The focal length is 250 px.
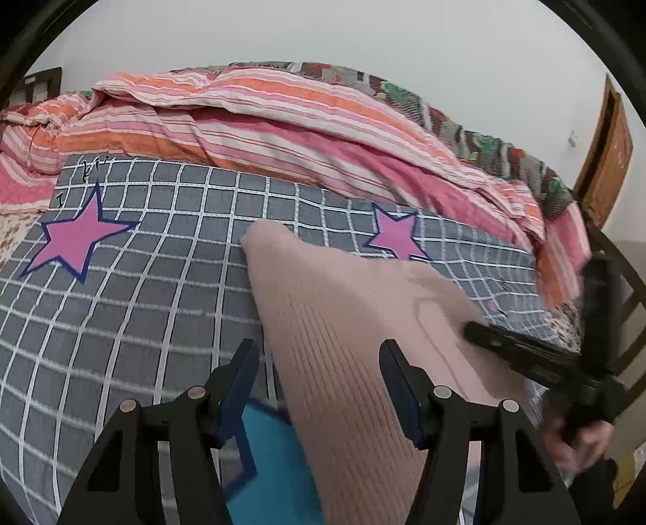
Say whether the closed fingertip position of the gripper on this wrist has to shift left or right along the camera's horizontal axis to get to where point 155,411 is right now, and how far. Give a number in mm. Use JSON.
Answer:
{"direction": "left", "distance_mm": 57}

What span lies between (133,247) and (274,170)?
225 millimetres

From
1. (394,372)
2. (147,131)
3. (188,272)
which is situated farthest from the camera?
(147,131)

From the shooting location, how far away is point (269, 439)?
137 mm

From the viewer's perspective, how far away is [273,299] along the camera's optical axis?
0.189 meters

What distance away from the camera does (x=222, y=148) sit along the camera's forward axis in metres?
0.308

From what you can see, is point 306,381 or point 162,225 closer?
point 306,381

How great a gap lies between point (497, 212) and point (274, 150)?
475 millimetres

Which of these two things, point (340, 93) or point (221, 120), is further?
point (340, 93)

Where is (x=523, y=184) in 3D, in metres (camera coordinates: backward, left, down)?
(-0.459, -0.542, -0.257)

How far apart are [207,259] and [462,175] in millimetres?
470

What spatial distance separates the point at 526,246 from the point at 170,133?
2.679 feet

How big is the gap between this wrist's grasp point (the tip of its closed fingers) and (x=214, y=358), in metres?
0.093

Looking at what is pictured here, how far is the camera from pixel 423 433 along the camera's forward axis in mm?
62

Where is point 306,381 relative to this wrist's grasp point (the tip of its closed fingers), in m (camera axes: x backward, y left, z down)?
(-0.010, 0.008, 0.026)

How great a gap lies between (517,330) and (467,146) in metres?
0.460

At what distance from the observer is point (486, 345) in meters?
0.179

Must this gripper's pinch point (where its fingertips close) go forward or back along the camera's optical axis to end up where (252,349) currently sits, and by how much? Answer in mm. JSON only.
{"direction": "back", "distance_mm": 24}

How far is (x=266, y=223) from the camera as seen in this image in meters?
0.273

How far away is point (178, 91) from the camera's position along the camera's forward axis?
0.260 meters

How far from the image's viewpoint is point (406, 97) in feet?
1.415

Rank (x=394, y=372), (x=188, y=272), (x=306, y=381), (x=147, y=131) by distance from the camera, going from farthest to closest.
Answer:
1. (x=147, y=131)
2. (x=188, y=272)
3. (x=306, y=381)
4. (x=394, y=372)

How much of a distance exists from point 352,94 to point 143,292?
1.438 feet

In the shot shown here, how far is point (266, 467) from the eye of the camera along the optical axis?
0.396 ft

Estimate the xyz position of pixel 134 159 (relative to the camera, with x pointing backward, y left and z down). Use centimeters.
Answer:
(-25.8, 27.4, -17.9)

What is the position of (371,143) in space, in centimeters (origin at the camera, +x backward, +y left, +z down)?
(-33.9, -8.0, -21.4)

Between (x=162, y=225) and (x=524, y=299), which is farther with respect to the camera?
(x=524, y=299)
